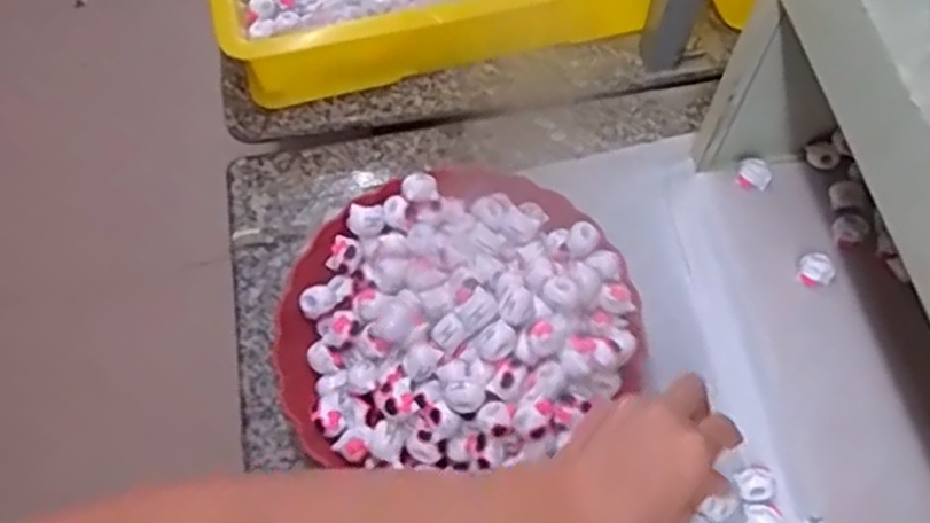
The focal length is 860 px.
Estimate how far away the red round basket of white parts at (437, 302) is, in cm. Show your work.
Endpoints: (277, 318), (642, 318)
Physical span ≈ 25.2 cm
Apparent span = 642 - 277 = 365 px
Depth = focal length × physical span / apparent span = 860 × 25.2 / 365 = 59.4 cm
